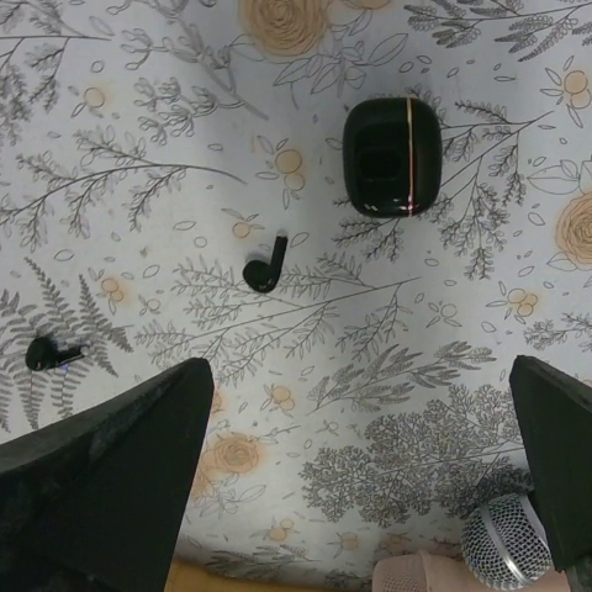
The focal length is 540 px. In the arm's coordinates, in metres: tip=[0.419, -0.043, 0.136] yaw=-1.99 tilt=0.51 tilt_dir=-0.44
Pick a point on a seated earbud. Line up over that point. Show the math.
Seated earbud: at (262, 271)
Where the gripper would land: (360, 245)
Gap right in the picture ≈ -0.049 m
Gap up in the picture ≈ -0.011 m
Picture right, in the arm's axes = (cos(yaw), sin(yaw)) = (cos(-1.99), sin(-1.99)) = (-0.407, -0.913)
Picture up, in the arm's axes = (-sin(yaw), cos(yaw)) = (0.913, -0.407)
Move = gap right × picture right + gap up × picture up = -0.049 × (-0.407, -0.913) + (-0.011) × (0.913, -0.407) = (0.010, 0.049) m
Target = tip + move = (0.419, -0.043) + (0.010, 0.049) = (0.429, 0.006) m
Distance to move = √(0.010² + 0.049²) = 0.050 m
Lined up before the move (within 0.02 m)? 0.050 ≥ 0.02, so no
